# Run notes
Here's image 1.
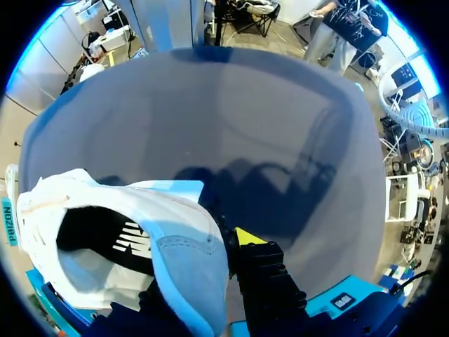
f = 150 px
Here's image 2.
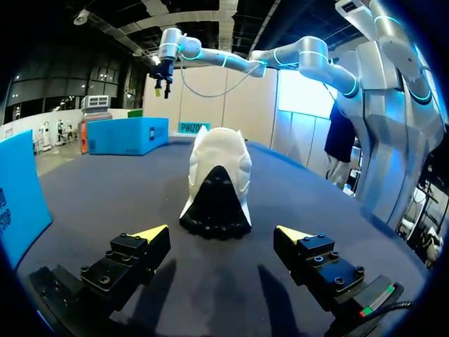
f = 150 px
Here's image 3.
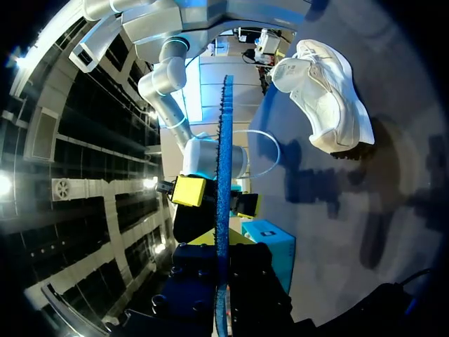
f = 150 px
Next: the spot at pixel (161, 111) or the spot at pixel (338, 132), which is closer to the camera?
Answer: The spot at pixel (338, 132) is in front.
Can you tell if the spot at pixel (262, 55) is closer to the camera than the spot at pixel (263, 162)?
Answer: No.
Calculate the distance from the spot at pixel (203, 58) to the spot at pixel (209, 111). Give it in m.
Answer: About 1.274 m, straight-line.
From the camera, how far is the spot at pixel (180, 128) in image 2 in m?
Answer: That's 1.827 m.
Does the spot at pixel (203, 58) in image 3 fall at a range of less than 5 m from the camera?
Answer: Yes.
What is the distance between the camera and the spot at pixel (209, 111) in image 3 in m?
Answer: The camera is 2.226 m from the spot at pixel (209, 111) in image 3.
